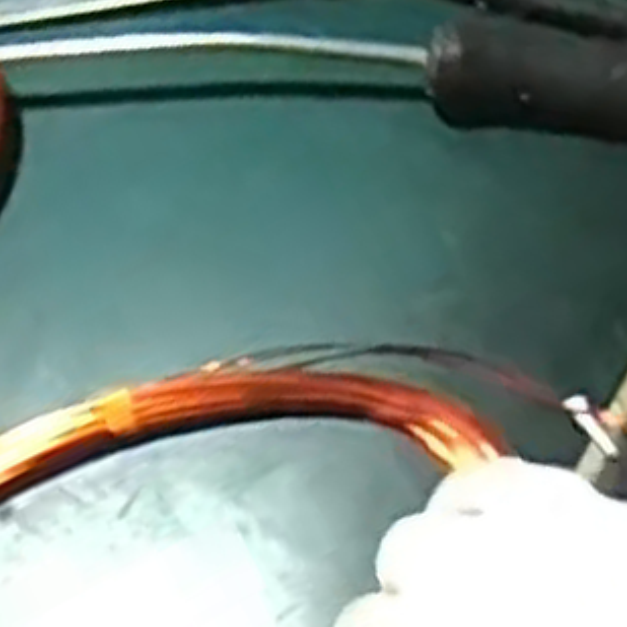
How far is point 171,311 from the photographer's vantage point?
1.478 feet

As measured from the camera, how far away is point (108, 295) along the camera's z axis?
1.483ft

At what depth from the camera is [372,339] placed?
443mm

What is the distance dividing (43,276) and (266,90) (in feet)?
0.293

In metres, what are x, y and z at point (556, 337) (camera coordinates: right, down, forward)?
(0.070, 0.007, 0.435)

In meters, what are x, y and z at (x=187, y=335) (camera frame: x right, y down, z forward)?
(-0.037, 0.006, 0.448)

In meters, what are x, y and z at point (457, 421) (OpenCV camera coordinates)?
(0.040, 0.030, 0.423)

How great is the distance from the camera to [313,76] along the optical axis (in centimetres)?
46.9

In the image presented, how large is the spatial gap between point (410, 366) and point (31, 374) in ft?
0.362

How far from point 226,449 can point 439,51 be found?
0.434 feet

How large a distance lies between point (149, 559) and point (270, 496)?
0.121 feet

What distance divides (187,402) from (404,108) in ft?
0.375

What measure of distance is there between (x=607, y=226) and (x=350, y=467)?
4.28 inches

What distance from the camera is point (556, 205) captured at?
456 millimetres

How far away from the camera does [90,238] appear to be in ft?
1.499

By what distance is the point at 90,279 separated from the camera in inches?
17.86

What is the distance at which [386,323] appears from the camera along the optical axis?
44.4 cm

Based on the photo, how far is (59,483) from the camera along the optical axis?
1.400ft
